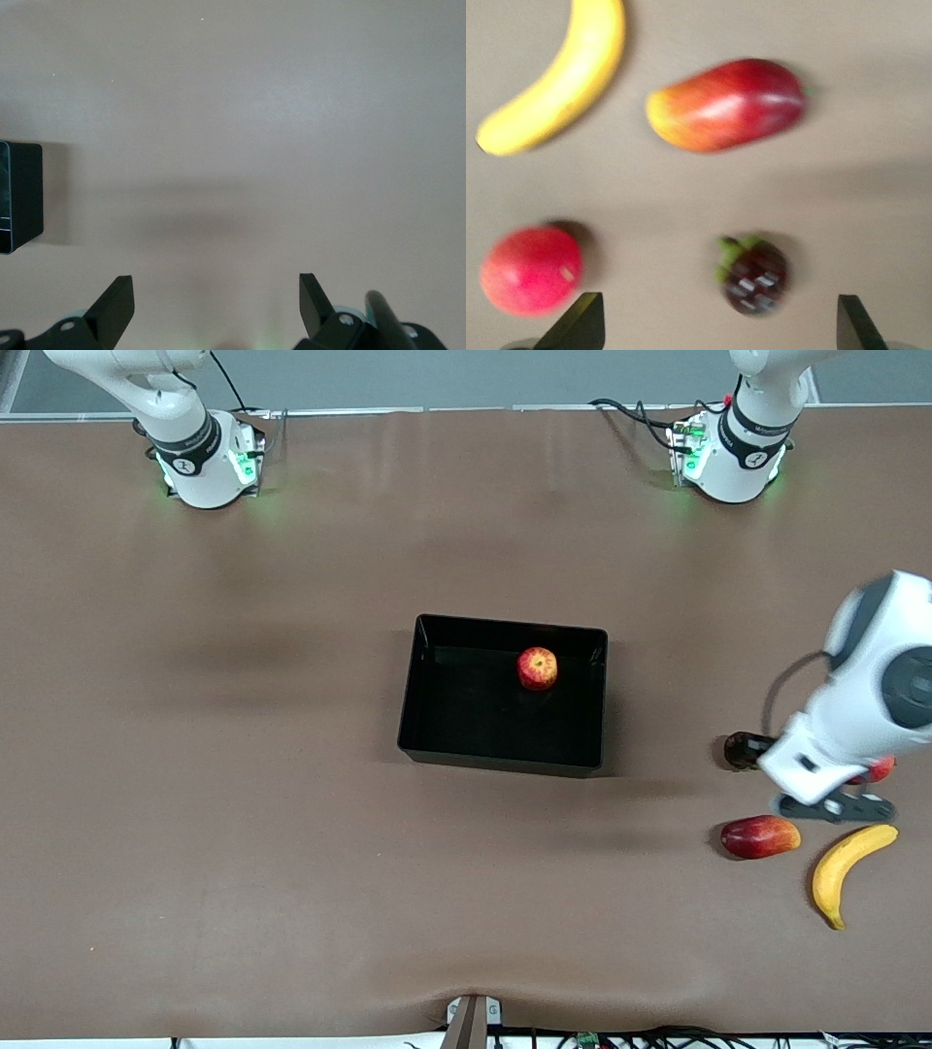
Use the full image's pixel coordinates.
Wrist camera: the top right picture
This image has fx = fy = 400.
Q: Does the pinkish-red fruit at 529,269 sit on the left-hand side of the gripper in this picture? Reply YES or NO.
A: YES
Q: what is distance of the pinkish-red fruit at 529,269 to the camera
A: around 0.320 m
